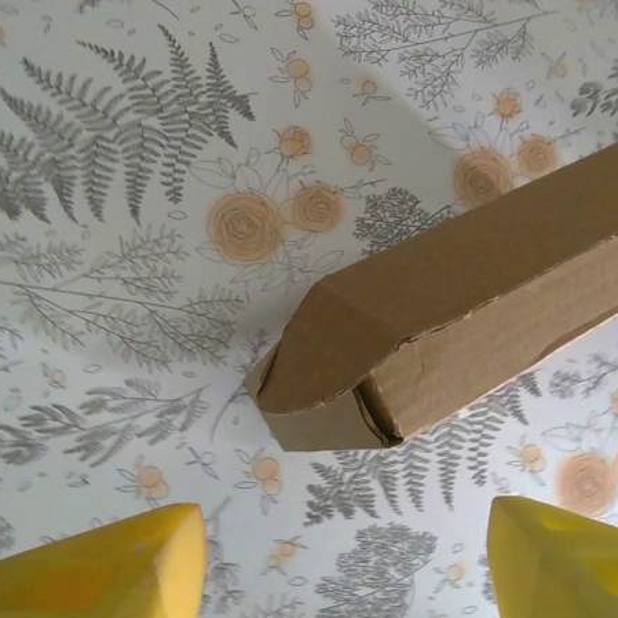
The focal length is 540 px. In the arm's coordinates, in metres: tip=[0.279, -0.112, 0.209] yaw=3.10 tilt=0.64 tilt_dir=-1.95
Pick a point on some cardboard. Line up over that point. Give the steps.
Cardboard: pixel (606, 220)
Spot straight below the gripper: (257, 449)
Offset right in the image: about 0.087 m
Offset up in the image: about 0.073 m
Image right, in the arm's axes = (cos(yaw), sin(yaw)) = (cos(3.10), sin(3.10)) = (-0.999, 0.042)
Image up, in the arm's axes = (-sin(yaw), cos(yaw)) = (-0.042, -0.999)
Move = offset right * image right + offset up * image up = 0.087 * (-0.999, 0.042) + 0.073 * (-0.042, -0.999) = (-0.090, -0.069) m
New position = tip + move = (0.279, -0.112) + (-0.090, -0.069) = (0.189, -0.181) m
Length of the move = sqrt((-0.090)^2 + (-0.069)^2) = 0.113 m
Already lined up (within 0.02 m)? 0.113 >= 0.02, so no
